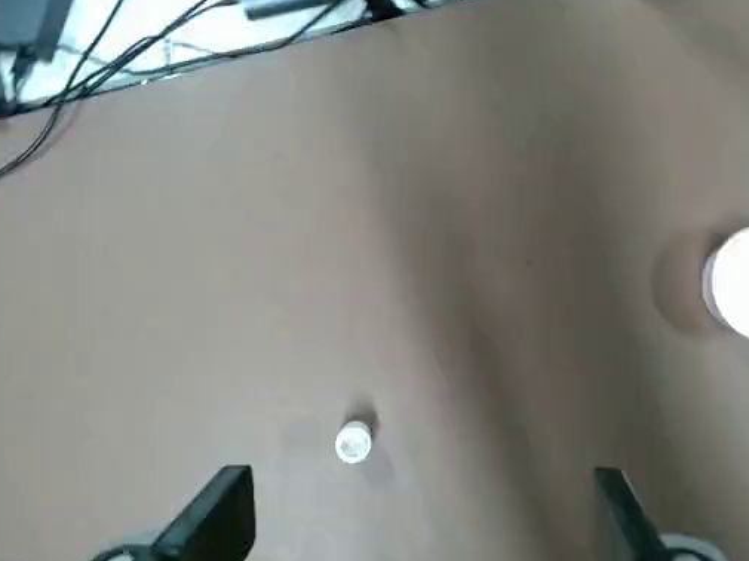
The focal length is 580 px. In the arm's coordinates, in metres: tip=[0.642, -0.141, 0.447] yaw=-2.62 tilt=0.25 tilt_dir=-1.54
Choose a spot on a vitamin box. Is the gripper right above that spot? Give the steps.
Vitamin box: pixel (352, 441)
Going straight down, the gripper lands at: (406, 376)
Gap right in the picture ≈ -0.052 m
Gap up in the picture ≈ -0.059 m
Picture right, in the arm's axes = (cos(yaw), sin(yaw)) = (cos(-2.62), sin(-2.62)) = (-0.867, -0.498)
Picture up, in the arm's axes = (-sin(yaw), cos(yaw)) = (0.498, -0.867)
Move = gap right × picture right + gap up × picture up = -0.052 × (-0.867, -0.498) + (-0.059) × (0.498, -0.867) = (0.016, 0.077) m
Goal = tip + move = (0.642, -0.141) + (0.016, 0.077) = (0.658, -0.064) m
Length of the move = √(0.016² + 0.077²) = 0.079 m
Lined up (within 0.02 m)? 0.079 ≥ 0.02, so no
